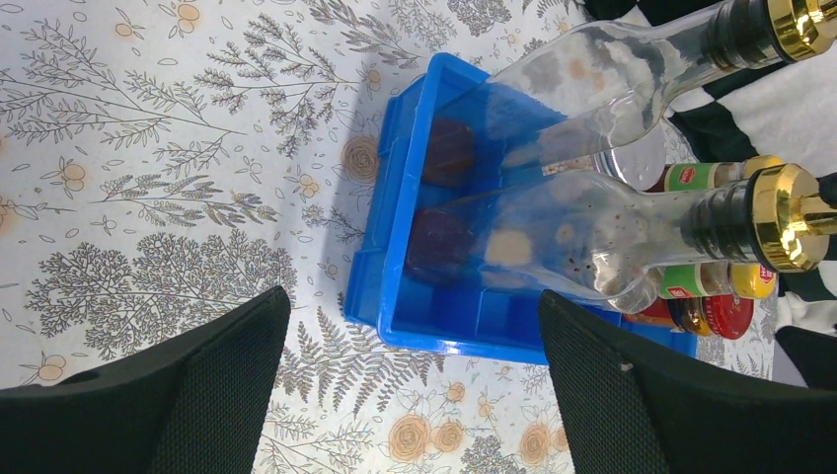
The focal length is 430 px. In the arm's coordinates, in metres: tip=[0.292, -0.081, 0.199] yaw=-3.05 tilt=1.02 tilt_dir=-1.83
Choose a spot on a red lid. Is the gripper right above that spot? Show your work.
Red lid: at (727, 310)
Spot straight below the gripper: (294, 279)
Gap right in the image ≈ 0.319 m
Gap up in the image ≈ -0.027 m
Image right, in the arm's axes = (cos(yaw), sin(yaw)) = (cos(-3.05), sin(-3.05)) = (-0.996, -0.091)
Image up, in the arm's axes = (-sin(yaw), cos(yaw)) = (0.091, -0.996)
Move = gap right × image right + gap up × image up = 0.319 × (-0.996, -0.091) + (-0.027) × (0.091, -0.996) = (-0.320, -0.002) m
Goal = tip + move = (0.292, -0.081) + (-0.320, -0.002) = (-0.028, -0.083) m
Distance to move = √((-0.320)² + (-0.002)²) = 0.320 m
Lined up (within 0.02 m)? 0.320 ≥ 0.02, so no
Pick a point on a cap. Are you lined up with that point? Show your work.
Cap: at (751, 276)
Spot straight below the gripper: (294, 279)
Gap right in the image ≈ 0.235 m
Gap up in the image ≈ 0.002 m
Image right, in the arm's axes = (cos(yaw), sin(yaw)) = (cos(-3.05), sin(-3.05)) = (-0.996, -0.091)
Image up, in the arm's axes = (-sin(yaw), cos(yaw)) = (0.091, -0.996)
Move = gap right × image right + gap up × image up = 0.235 × (-0.996, -0.091) + 0.002 × (0.091, -0.996) = (-0.234, -0.023) m
Goal = tip + move = (0.292, -0.081) + (-0.234, -0.023) = (0.058, -0.104) m
Distance to move = √((-0.234)² + (-0.023)²) = 0.235 m
Lined up (within 0.02 m)? 0.235 ≥ 0.02, so no
